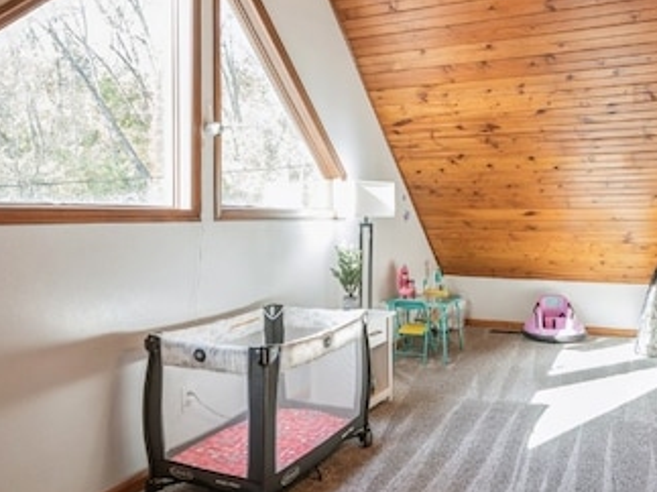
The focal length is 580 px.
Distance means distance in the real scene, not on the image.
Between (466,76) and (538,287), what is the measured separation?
8.03 feet

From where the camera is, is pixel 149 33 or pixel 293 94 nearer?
pixel 149 33

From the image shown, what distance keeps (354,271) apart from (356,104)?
127cm

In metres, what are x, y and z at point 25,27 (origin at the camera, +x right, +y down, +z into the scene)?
(-1.14, -0.85, 2.37)

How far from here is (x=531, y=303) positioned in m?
5.46

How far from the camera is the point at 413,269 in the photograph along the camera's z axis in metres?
5.32

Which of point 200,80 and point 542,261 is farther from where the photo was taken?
point 542,261

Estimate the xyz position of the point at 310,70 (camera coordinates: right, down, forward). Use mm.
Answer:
(-93, -1163, 3793)

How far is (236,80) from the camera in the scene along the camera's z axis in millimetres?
3439

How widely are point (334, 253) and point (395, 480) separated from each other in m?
1.74

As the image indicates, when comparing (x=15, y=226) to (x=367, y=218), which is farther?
(x=367, y=218)

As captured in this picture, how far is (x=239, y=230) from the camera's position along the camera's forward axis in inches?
127

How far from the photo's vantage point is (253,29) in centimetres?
344

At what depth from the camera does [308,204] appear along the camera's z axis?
13.0 feet

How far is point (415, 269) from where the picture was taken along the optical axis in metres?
5.37

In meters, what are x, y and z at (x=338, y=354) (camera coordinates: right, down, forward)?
(0.08, 0.57, 3.08)

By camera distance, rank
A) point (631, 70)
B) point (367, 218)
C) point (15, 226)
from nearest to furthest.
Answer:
point (15, 226), point (631, 70), point (367, 218)

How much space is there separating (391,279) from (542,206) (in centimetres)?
143

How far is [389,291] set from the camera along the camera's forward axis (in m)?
4.89

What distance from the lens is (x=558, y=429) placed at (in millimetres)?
3125

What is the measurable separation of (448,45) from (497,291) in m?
2.74

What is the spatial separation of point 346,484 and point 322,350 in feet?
2.01

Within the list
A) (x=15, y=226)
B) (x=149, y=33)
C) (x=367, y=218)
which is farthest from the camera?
(x=367, y=218)
